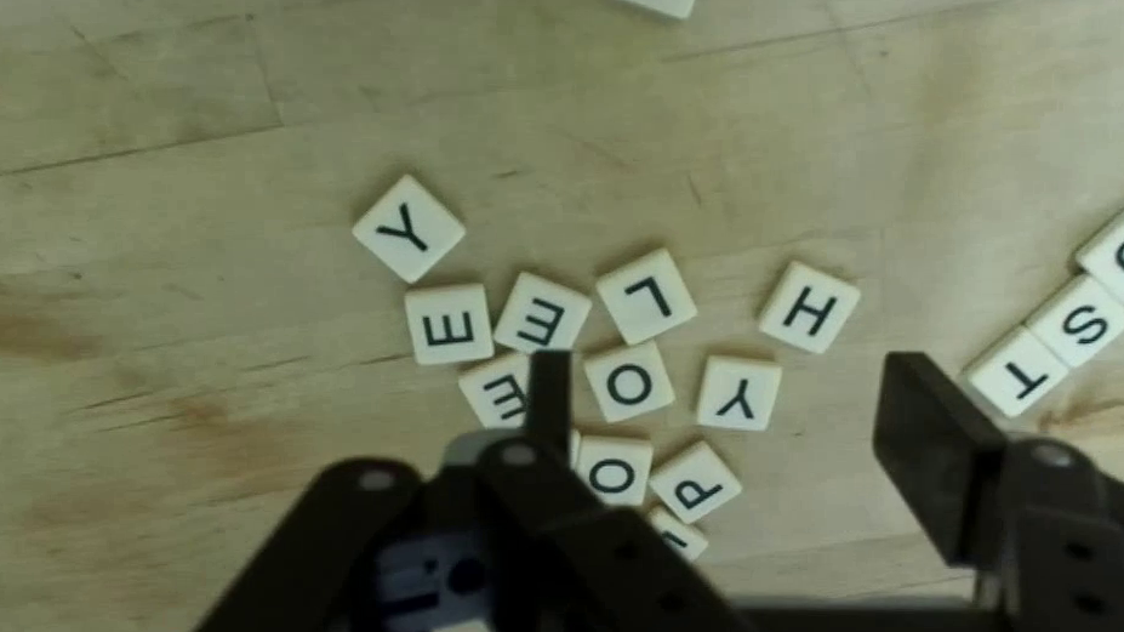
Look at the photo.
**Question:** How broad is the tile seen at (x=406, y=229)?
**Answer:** around 19 mm

